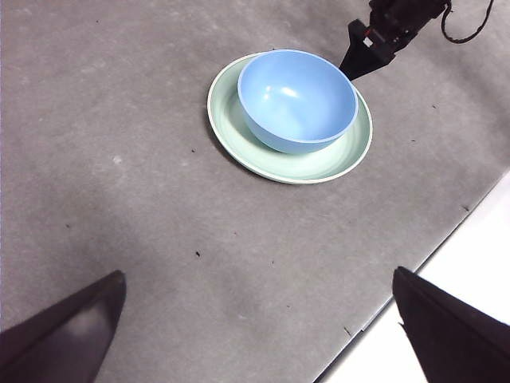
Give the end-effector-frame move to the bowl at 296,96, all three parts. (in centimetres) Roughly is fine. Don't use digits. Four centimetres right, two centimetres up and thirty-seven centimetres forward.
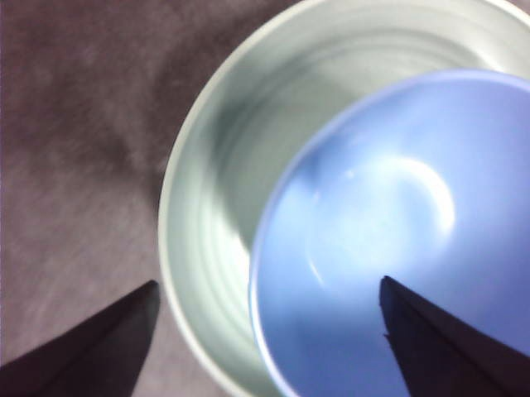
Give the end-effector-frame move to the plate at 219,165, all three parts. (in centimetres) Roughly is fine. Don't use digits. Two centimetres left, three centimetres up and five centimetres forward.
